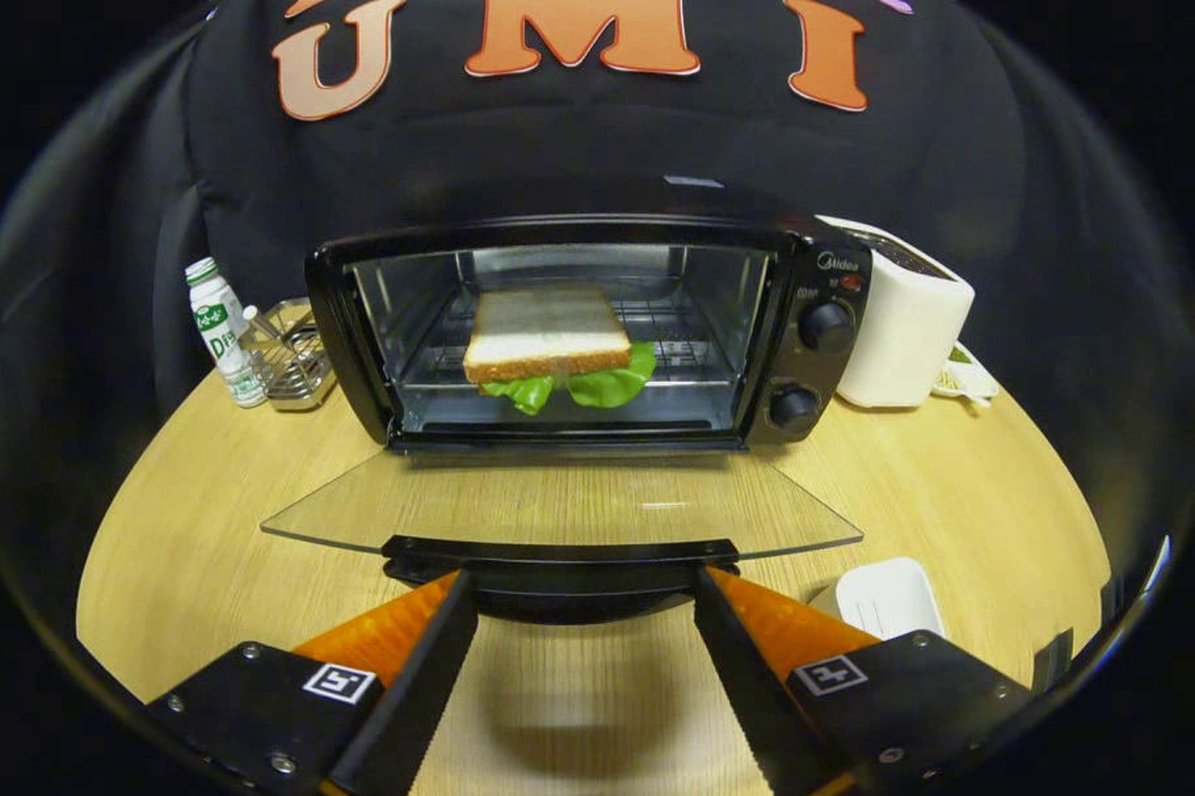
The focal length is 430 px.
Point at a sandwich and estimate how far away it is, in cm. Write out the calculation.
Pixel: (550, 344)
Edges: (465, 357), (629, 342)
Apparent size = √((629 − 465)² + (357 − 342)²) = 165 px
Actual size ≈ 9.7 cm
Depth = focal length × actual size / apparent size = 430 × 9.7 / 165 = 25.3 cm
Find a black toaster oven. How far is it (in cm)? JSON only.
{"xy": [731, 281], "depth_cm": 27.6}
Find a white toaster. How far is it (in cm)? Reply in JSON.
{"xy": [917, 304], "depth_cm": 26.6}
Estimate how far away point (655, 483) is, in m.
0.298
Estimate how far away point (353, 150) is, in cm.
52.8
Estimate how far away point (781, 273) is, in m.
0.208
